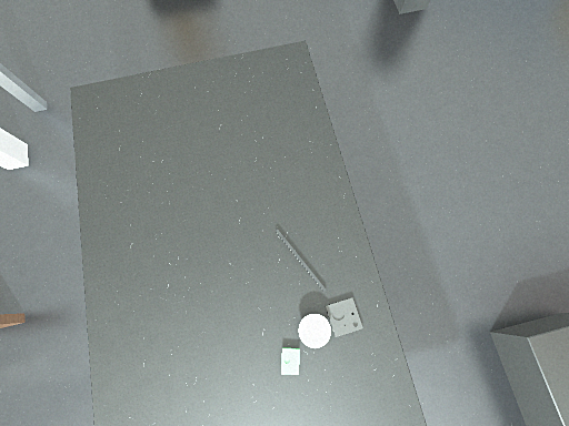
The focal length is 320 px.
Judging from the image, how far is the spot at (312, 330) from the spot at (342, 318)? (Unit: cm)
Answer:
9.2
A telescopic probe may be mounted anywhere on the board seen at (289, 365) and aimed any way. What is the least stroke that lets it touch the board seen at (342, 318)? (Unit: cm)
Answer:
10.6
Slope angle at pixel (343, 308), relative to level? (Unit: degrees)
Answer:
6
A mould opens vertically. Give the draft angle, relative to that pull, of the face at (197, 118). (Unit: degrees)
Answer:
90
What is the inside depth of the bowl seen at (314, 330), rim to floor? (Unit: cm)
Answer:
3.1
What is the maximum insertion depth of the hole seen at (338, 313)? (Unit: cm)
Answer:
0.3
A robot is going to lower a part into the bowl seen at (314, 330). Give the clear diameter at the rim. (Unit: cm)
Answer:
8.7
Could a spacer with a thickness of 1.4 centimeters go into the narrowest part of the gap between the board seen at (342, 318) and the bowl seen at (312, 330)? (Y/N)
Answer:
Y
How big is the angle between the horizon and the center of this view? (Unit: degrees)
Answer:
75
